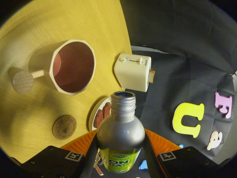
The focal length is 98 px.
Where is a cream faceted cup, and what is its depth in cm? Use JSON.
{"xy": [74, 67], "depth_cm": 15.4}
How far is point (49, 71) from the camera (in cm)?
7.7
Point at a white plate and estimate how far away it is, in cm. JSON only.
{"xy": [94, 111], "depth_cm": 33.1}
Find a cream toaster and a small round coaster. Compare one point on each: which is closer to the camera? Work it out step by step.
Cream toaster: at (132, 72), depth ≈ 41.0 cm
Small round coaster: at (64, 126), depth ≈ 21.7 cm
Compare the depths: 21.7 < 41.0
Closer to the camera: small round coaster
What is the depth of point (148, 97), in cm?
73.9
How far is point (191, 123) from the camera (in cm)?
60.6
